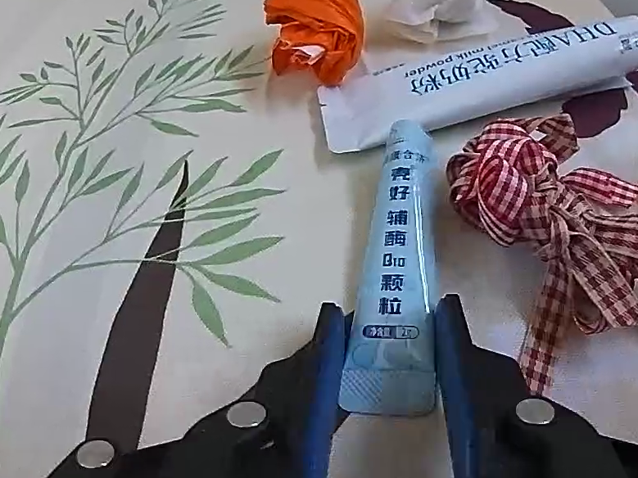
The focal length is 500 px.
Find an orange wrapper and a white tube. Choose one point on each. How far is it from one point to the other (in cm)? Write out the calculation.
Orange wrapper: at (320, 15), depth ≈ 18.6 cm
White tube: at (493, 78), depth ≈ 17.3 cm
Gap across the image ≈ 7.0 cm
Depth gap = 18.6 − 17.3 = 1.3 cm
Straight-line distance = √(gap across the image² + depth gap²) = √(7.0² + 1.3²) = 7.1 cm
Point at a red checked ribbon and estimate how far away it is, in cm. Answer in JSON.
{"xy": [506, 185], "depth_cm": 12.6}
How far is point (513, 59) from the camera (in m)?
0.176
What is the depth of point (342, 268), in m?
0.142
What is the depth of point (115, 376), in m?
0.117
